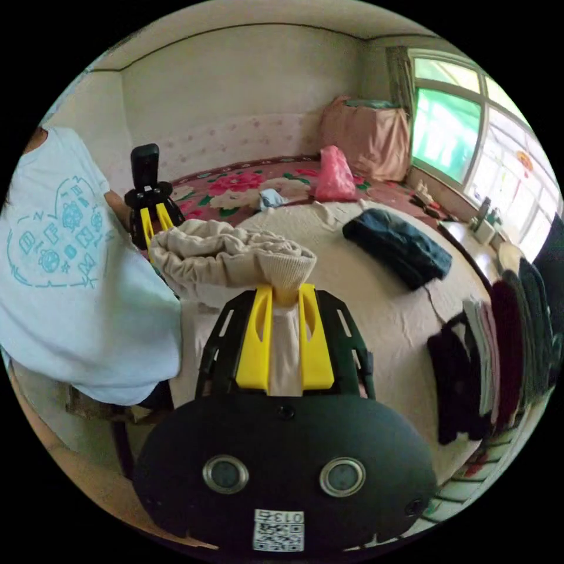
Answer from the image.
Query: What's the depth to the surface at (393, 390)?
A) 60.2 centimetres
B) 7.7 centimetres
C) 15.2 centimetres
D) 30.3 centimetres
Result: D
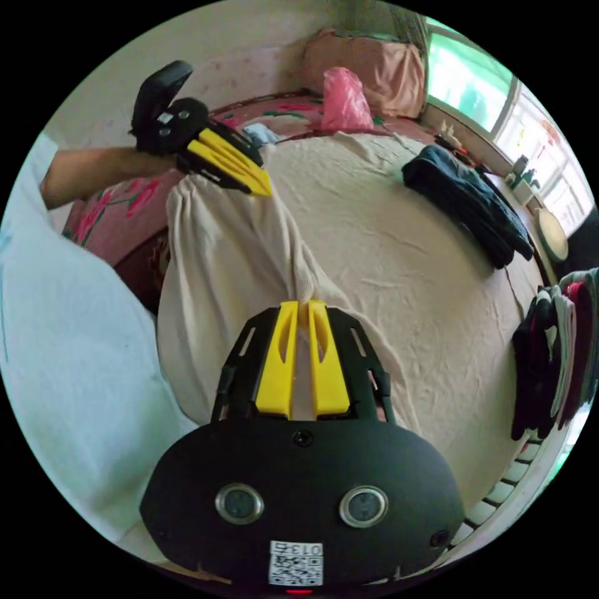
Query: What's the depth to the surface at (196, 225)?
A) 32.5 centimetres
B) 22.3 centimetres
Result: A
